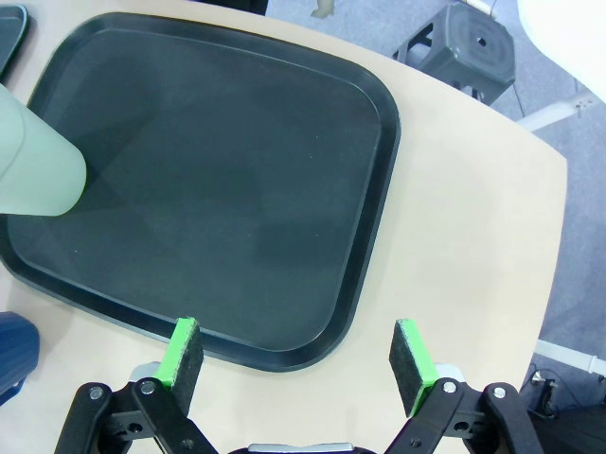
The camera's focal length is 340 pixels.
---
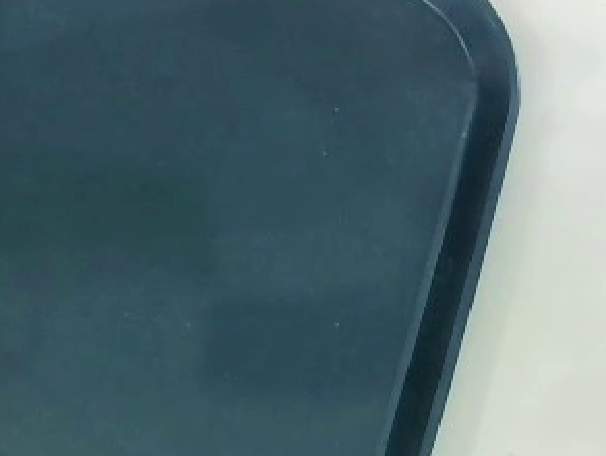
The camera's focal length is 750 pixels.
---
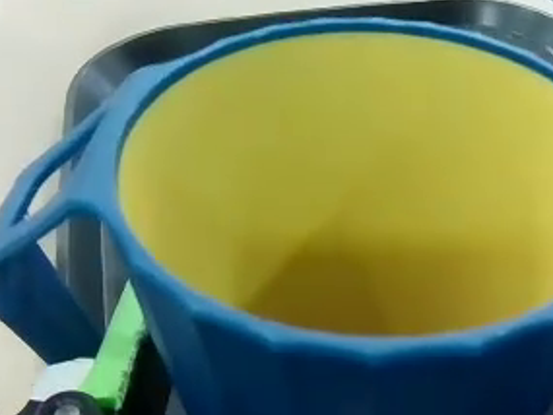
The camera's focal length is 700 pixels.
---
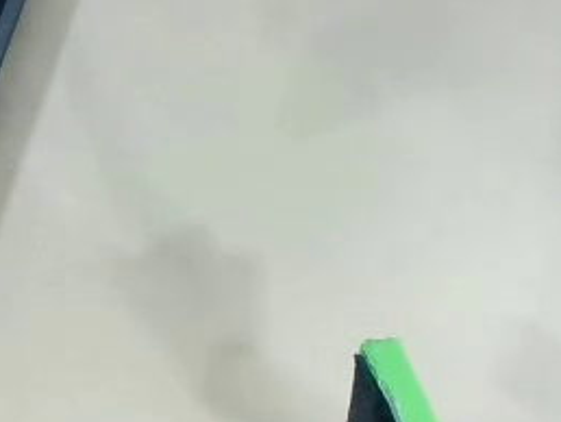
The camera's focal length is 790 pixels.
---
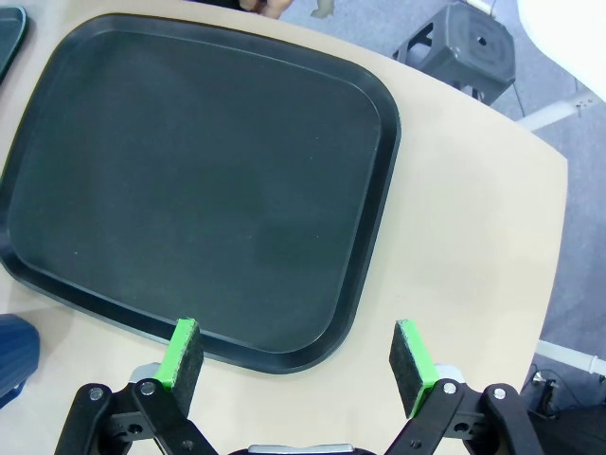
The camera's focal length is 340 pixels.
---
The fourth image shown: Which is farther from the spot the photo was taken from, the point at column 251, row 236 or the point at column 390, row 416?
point at column 251, row 236
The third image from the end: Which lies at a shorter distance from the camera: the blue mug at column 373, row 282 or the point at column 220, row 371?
point at column 220, row 371
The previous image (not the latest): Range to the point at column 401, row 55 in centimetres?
22.8
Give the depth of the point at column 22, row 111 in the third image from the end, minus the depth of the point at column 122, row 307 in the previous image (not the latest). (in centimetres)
10.8
